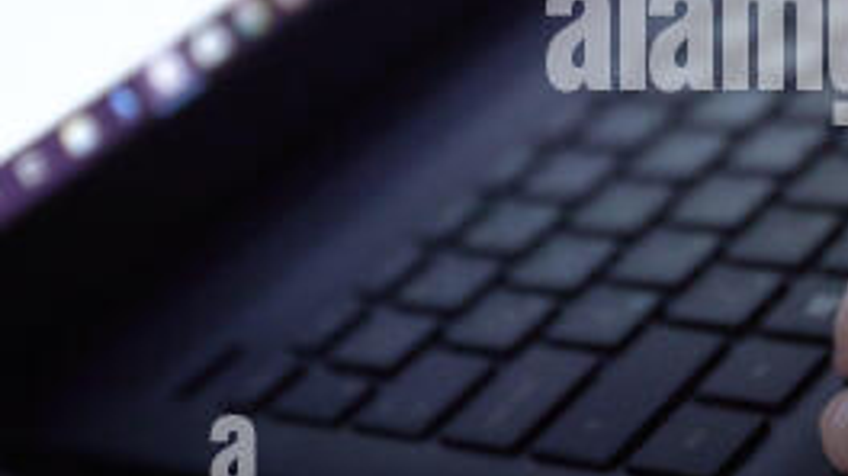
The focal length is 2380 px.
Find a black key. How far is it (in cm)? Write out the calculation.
Location: (627, 397)
Opposite edges: (550, 458), (705, 336)
Span in the image = sqrt((705 - 550)^2 + (458 - 336)^2) = 197 px
Actual span ≈ 3.0 cm
Distance = focal length * actual span / span in the image = 2380 * 3.0 / 197 = 36.2 cm
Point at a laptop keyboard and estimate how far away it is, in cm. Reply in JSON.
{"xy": [733, 191], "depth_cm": 41.2}
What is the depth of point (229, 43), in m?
0.45
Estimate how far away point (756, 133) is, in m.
0.43
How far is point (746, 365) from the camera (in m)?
0.36
